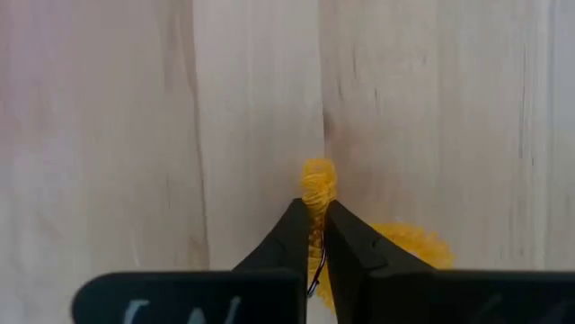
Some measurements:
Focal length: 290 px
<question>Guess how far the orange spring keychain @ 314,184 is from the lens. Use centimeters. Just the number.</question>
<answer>9.6</answer>
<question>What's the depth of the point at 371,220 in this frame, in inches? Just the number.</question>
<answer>4.3</answer>
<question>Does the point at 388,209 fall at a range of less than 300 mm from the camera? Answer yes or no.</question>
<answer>yes</answer>
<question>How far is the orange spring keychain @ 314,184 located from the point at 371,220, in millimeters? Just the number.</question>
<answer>30</answer>
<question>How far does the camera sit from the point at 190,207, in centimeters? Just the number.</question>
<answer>10.3</answer>
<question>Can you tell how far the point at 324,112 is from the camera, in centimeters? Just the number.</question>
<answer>10.5</answer>
